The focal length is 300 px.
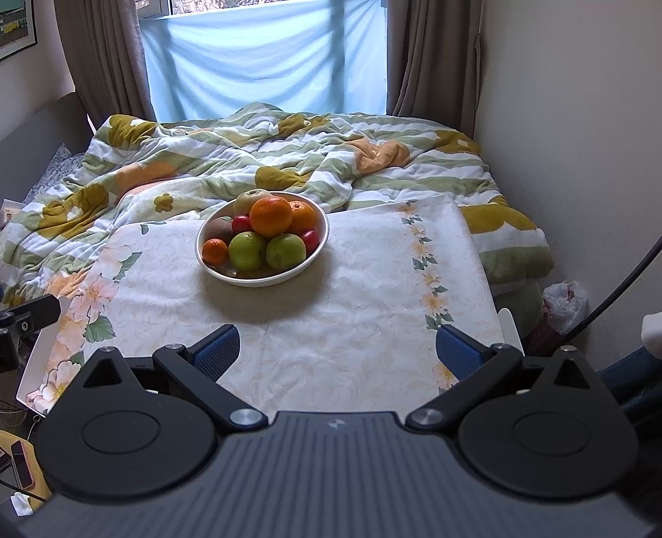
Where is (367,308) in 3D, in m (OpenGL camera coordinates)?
(0.041, -0.068, -0.381)

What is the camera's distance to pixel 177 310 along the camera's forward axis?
14.84 inches

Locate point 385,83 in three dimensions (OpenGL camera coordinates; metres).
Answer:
(0.270, 0.910, -1.454)

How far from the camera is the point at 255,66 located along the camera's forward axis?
53.20 inches

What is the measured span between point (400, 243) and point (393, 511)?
1.450ft

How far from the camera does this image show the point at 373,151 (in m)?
1.00

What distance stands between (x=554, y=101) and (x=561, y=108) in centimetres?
4.5

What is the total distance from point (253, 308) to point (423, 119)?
129.8 centimetres

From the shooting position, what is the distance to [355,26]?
1.22 m

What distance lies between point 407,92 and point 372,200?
80.0 centimetres

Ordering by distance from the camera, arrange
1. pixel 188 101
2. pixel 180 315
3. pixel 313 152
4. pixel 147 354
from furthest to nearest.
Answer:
pixel 188 101 > pixel 313 152 > pixel 180 315 > pixel 147 354

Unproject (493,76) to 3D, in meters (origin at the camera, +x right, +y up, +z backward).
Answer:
(0.675, 0.757, -1.024)

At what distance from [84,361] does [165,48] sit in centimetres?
164.8

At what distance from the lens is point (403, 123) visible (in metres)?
1.25

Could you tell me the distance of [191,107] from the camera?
1470 mm

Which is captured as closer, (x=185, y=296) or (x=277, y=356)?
(x=277, y=356)

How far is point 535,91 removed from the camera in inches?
30.42

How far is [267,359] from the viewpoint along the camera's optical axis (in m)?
0.33

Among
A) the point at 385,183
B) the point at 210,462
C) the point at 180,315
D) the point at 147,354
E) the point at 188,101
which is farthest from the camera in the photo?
the point at 188,101

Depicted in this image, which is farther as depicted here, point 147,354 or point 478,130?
point 478,130

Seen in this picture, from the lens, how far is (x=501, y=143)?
1079mm

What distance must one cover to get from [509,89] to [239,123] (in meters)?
1.14

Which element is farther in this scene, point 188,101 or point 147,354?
point 188,101
